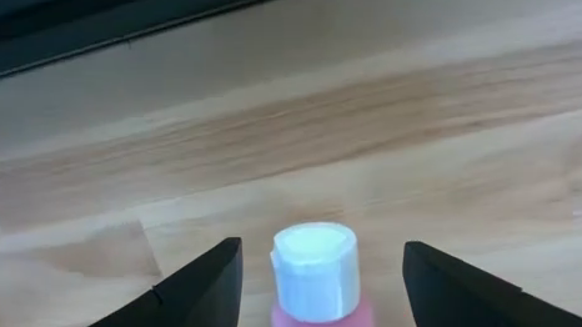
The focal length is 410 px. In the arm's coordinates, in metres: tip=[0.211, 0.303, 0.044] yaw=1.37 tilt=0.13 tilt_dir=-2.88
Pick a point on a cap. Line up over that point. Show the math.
Cap: at (316, 268)
Where the gripper would land: (323, 242)
Gap right in the picture ≈ -0.002 m
Gap up in the picture ≈ -0.006 m
Picture right, in the arm's axes = (cos(yaw), sin(yaw)) = (cos(1.37), sin(1.37)) = (0.199, 0.980)
Picture up, in the arm's axes = (-sin(yaw), cos(yaw)) = (-0.980, 0.199)
Move = gap right × picture right + gap up × picture up = -0.002 × (0.199, 0.980) + (-0.006) × (-0.980, 0.199) = (0.005, -0.003) m
New position = tip + move = (0.211, 0.303) + (0.005, -0.003) = (0.216, 0.300) m
Distance to move = √(0.005² + (-0.003)²) = 0.006 m
Already lined up (within 0.02 m)? 0.006 < 0.02, so yes
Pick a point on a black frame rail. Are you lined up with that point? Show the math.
Black frame rail: at (134, 8)
Where the gripper would land: (323, 242)
Gap right in the picture ≈ -0.050 m
Gap up in the picture ≈ 0.064 m
Picture right, in the arm's axes = (cos(yaw), sin(yaw)) = (cos(1.37), sin(1.37)) = (0.199, 0.980)
Picture up, in the arm's axes = (-sin(yaw), cos(yaw)) = (-0.980, 0.199)
Move = gap right × picture right + gap up × picture up = -0.050 × (0.199, 0.980) + 0.064 × (-0.980, 0.199) = (-0.073, -0.036) m
New position = tip + move = (0.211, 0.303) + (-0.073, -0.036) = (0.138, 0.267) m
Distance to move = √((-0.073)² + (-0.036)²) = 0.081 m
Lined up (within 0.02 m)? 0.081 ≥ 0.02, so no
